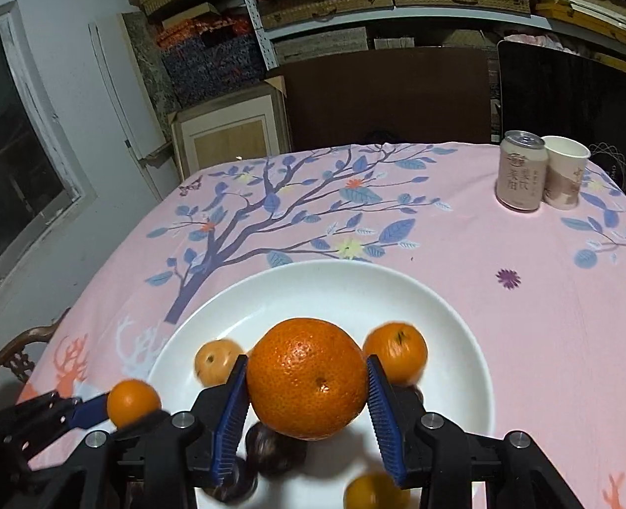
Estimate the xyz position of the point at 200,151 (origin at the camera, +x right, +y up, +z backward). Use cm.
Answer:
(-55.0, 51.9, -138.4)

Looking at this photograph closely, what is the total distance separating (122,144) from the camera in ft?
3.923

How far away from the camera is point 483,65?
2.792ft

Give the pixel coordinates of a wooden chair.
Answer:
(25, 344)

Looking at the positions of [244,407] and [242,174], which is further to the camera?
[242,174]

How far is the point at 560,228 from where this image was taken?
0.924 feet

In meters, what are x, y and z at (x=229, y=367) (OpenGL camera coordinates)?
(-0.063, -0.083, -0.210)

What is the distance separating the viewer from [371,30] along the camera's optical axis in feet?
3.175

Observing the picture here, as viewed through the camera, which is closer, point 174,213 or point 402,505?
point 402,505

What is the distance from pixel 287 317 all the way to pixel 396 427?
0.198 m

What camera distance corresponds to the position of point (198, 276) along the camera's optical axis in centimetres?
35.8

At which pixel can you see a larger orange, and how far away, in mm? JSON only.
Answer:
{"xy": [307, 376], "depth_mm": 97}

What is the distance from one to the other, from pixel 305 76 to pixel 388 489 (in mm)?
1314

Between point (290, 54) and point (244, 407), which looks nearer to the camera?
point (244, 407)

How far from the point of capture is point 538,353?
0.188 meters

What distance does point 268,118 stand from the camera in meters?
1.214

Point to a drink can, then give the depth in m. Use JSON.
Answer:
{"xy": [520, 170], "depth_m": 0.290}

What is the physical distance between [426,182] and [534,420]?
13.09 inches

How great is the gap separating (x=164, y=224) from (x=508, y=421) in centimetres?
54.7

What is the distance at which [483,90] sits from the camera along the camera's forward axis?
0.909m

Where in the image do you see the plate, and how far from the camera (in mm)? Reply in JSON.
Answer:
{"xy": [332, 294], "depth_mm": 264}

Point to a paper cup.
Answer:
[564,176]
